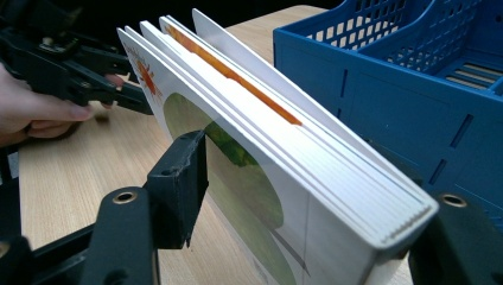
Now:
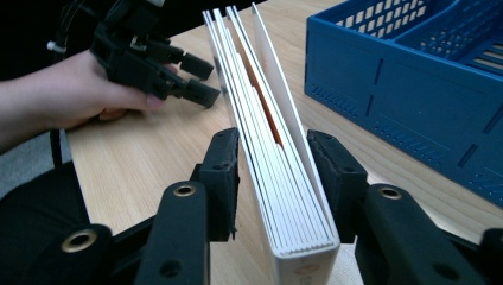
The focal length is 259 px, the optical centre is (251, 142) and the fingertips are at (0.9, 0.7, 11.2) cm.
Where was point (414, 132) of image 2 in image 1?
[383, 147]
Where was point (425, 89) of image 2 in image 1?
[390, 101]
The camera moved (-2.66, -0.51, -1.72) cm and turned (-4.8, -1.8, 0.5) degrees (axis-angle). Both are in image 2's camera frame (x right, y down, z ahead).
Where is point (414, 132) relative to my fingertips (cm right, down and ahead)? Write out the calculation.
In image 1: (383, 147)
Lens distortion: small
Without the rotation = (383, 147) rotated by (4.8, 1.8, -0.5) degrees = (394, 124)
Shift in x = 394 - 414 = -20 px
Pixels from centre = 394 - 251 = 143 px
Depth = (focal length · move right - pixels from centre · move ahead) / shift = (259 · (-2.66) - 143 · (-1.72)) / (-20) = (-688.94 - (-245.96)) / (-20) = -442.98 / (-20) = 22.1 cm
Right of the camera ≈ 14.1 cm
Down from the camera ≈ -0.8 cm
Offset = (right, down, depth) - fingertips = (14.1, -0.8, 22.1) - (0.9, 0.7, 11.2) = (13.2, -1.5, 10.9) cm
Would closing now pinch that exact spot? no
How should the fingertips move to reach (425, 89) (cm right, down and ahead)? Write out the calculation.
In image 1: (390, 101)
Lens distortion: small
Without the rotation = (390, 101) rotated by (4.8, 1.8, -0.5) degrees = (403, 76)
Shift in x = 403 - 425 = -22 px
Pixels from centre = 403 - 251 = 152 px
Depth = (focal length · move right - pixels from centre · move ahead) / shift = (259 · (-2.66) - 152 · (-1.72)) / (-22) = (-688.94 - (-261.44)) / (-22) = -427.5 / (-22) = 19.4 cm
Right of the camera ≈ 13.2 cm
Down from the camera ≈ -4.0 cm
Offset = (right, down, depth) - fingertips = (13.2, -4.0, 19.4) - (0.9, 0.7, 11.2) = (12.3, -4.7, 8.2) cm
Would closing now pinch that exact spot? no
